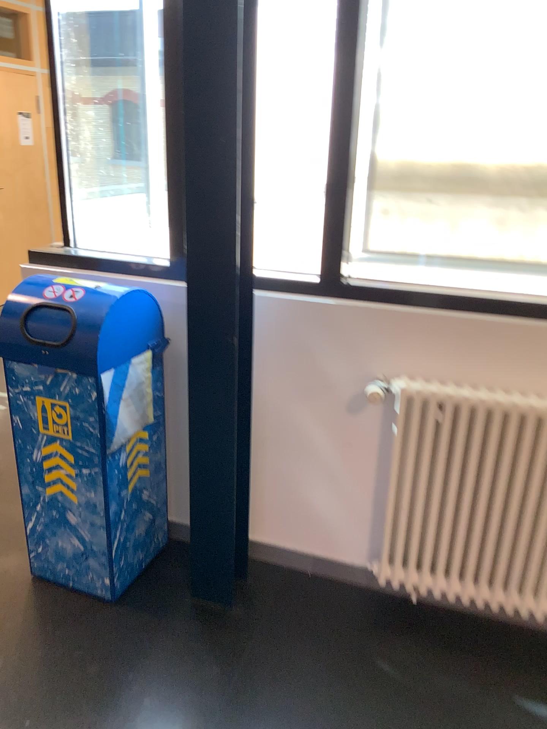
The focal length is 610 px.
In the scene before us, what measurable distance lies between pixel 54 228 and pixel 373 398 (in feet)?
4.52

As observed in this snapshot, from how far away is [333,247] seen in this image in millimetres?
1896

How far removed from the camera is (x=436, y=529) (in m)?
2.01

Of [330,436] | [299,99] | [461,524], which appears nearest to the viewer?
[299,99]

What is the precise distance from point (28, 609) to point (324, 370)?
131 cm

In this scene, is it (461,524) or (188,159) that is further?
(461,524)

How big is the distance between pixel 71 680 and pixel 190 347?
1051 mm

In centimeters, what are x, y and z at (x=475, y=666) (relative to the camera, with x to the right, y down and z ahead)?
(64, 98, 191)

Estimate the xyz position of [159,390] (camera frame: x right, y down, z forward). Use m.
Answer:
(-0.40, 0.12, 2.15)

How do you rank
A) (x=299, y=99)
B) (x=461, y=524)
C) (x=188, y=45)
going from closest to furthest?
(x=188, y=45), (x=299, y=99), (x=461, y=524)

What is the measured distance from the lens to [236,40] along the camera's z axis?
5.37 ft

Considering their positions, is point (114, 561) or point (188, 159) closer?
point (188, 159)

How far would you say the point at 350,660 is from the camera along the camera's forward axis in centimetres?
191

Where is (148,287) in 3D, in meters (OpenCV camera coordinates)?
(-0.43, -0.24, 2.09)

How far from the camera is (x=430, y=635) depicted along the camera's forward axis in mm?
2027

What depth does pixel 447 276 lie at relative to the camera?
1946 millimetres

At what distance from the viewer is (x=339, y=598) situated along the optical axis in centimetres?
218

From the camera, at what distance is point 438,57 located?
182cm

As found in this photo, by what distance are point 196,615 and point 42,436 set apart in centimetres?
80

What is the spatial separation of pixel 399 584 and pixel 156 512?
3.03ft

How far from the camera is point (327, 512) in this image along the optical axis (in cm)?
219

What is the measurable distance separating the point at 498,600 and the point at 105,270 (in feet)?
5.72
